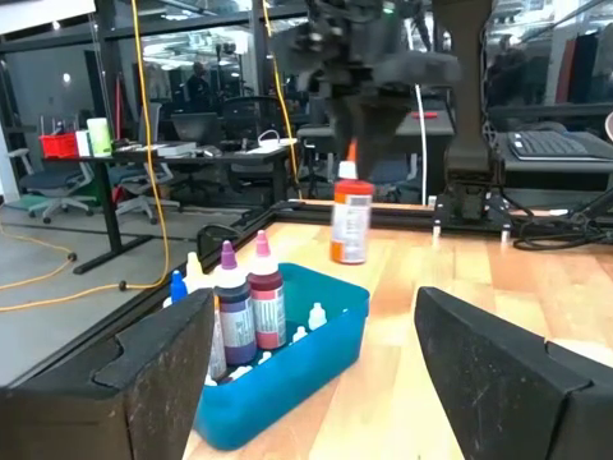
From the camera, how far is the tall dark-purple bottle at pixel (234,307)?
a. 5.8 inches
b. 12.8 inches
b
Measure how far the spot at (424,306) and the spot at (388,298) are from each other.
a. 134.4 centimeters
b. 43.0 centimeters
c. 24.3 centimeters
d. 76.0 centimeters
b
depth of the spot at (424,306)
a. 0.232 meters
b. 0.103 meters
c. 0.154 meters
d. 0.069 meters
b
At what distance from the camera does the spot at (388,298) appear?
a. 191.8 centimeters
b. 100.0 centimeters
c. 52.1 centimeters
c
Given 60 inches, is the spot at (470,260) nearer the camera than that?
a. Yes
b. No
a
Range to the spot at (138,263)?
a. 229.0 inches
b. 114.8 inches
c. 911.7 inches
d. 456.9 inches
b
